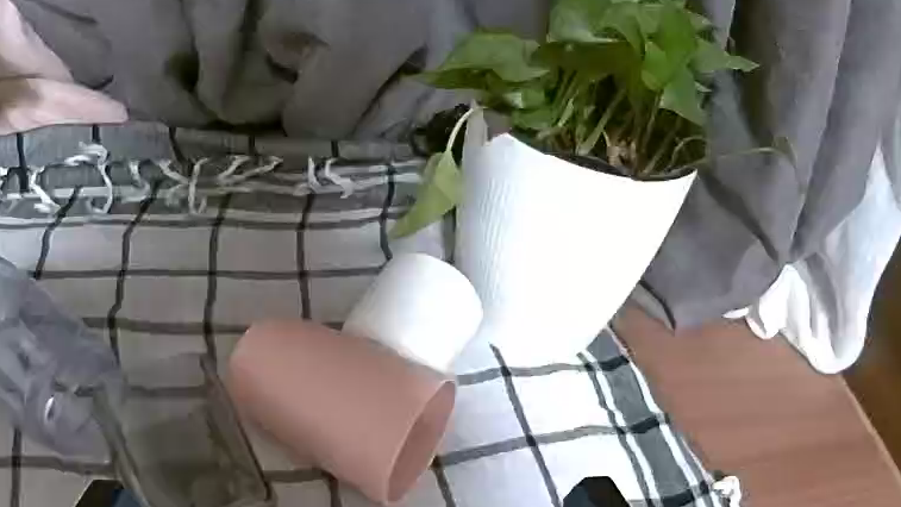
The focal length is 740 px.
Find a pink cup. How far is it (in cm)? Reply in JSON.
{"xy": [350, 406], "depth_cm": 34.3}
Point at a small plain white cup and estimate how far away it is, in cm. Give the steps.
Position in the image: (423, 310)
Endpoints: (371, 286), (476, 332)
Size in pixels = sqrt((476 - 371)^2 + (332 - 286)^2) = 115 px
Real size: about 6.6 cm
Distance = focal length * real size / size in pixels = 740 * 6.6 / 115 = 42.5 cm
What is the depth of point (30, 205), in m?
0.511
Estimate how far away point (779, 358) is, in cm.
49.5
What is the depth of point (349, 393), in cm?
34.6
